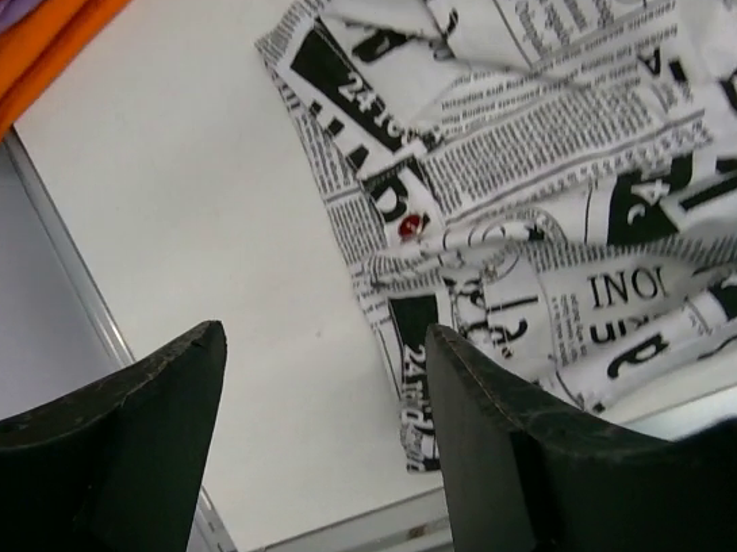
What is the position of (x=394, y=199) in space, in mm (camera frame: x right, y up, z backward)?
(16, 49, -340)

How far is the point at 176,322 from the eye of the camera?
1.325 ft

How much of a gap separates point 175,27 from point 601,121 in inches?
11.23

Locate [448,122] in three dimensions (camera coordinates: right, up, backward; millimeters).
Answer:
(49, 95, -331)

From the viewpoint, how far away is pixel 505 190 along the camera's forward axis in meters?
0.30

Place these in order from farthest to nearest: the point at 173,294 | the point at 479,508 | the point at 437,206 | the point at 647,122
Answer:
1. the point at 173,294
2. the point at 437,206
3. the point at 647,122
4. the point at 479,508

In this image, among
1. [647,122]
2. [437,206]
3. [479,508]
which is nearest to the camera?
[479,508]

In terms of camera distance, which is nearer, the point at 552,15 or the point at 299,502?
the point at 552,15

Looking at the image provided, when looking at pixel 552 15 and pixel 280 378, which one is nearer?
pixel 552 15

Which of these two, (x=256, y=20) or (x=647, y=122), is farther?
(x=256, y=20)

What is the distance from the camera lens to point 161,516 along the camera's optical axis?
0.10 m

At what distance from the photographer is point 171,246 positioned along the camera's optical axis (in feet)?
1.29

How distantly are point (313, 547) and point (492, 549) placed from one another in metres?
0.37

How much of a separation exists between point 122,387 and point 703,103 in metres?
0.28

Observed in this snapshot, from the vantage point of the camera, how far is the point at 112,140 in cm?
39.2

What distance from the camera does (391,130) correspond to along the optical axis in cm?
33.9

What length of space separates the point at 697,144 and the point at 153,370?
25.9 cm

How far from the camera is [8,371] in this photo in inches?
15.06

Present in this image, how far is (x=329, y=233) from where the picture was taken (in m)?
0.36

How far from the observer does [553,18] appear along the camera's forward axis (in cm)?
29.3

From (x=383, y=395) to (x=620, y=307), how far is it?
160mm

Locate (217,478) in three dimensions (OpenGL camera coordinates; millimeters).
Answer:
(-121, -162, -417)

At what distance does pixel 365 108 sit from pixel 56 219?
0.903 ft
